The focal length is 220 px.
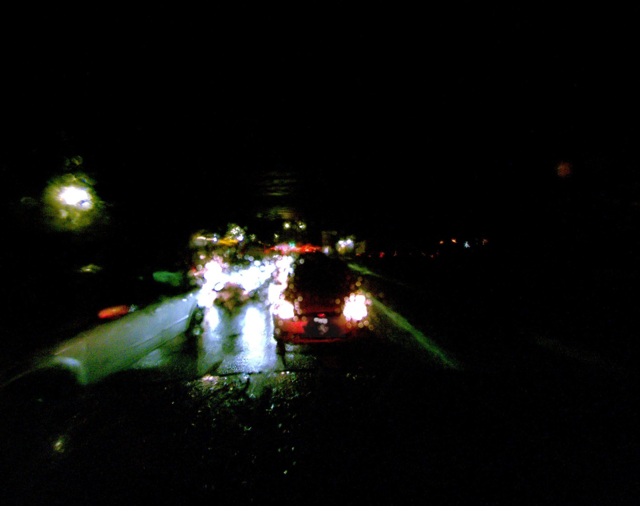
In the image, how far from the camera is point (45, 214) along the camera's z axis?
9.77m

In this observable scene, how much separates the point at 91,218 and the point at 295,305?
47.5 ft

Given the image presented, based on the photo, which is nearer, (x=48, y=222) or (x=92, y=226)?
(x=48, y=222)

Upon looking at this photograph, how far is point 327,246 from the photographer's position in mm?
49803

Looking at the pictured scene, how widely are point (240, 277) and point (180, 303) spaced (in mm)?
4417

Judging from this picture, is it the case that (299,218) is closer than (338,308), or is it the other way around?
(338,308)

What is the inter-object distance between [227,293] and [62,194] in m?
9.91

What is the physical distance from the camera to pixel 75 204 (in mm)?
11013

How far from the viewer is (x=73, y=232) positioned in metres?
10.9

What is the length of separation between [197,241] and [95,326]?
22.2 m

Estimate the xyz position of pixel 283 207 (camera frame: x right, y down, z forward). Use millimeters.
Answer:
(-2839, -3559, 16668)

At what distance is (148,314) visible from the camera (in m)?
3.17

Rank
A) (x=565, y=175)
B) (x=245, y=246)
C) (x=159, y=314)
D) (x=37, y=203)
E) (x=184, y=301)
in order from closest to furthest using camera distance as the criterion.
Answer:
(x=565, y=175)
(x=159, y=314)
(x=184, y=301)
(x=37, y=203)
(x=245, y=246)

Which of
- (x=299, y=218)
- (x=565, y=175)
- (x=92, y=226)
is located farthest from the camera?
(x=299, y=218)

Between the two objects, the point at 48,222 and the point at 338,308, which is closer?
the point at 338,308

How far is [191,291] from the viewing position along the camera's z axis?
14.4 feet

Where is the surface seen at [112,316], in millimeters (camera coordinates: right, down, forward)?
(-2478, 729, 2673)

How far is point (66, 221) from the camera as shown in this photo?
34.9ft

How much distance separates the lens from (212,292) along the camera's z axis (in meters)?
7.90

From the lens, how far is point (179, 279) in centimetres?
420

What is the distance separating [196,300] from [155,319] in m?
1.18

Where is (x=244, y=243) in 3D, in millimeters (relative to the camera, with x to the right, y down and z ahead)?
(-5901, -877, 17164)

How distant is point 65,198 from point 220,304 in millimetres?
10041
